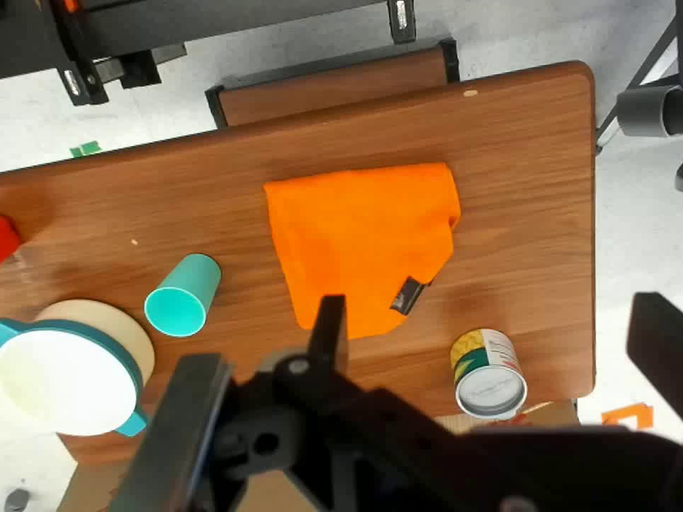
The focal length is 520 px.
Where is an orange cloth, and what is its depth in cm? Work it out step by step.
Pixel: (362, 242)
Edge pixels: (280, 265), (452, 239)
Size in pixels = √((452 − 280)² + (265 − 239)²) = 174 px
True size ≈ 15.7 cm
Distance = focal length × true size / size in pixels = 520 × 15.7 / 174 = 46.9 cm
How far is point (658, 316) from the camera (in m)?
0.14
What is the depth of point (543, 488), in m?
0.07
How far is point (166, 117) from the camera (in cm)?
115.0
